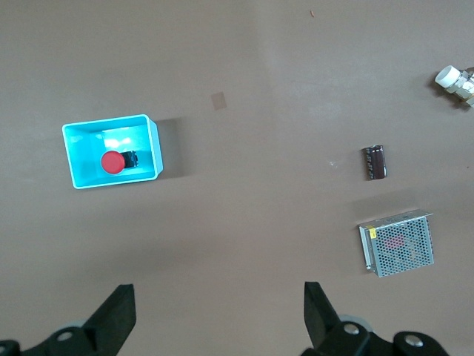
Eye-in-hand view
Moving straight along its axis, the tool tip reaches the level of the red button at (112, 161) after 0.31 meters.
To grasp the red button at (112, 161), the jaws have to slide left.
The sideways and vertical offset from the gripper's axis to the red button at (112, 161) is 0.20 meters left and 0.07 meters up.
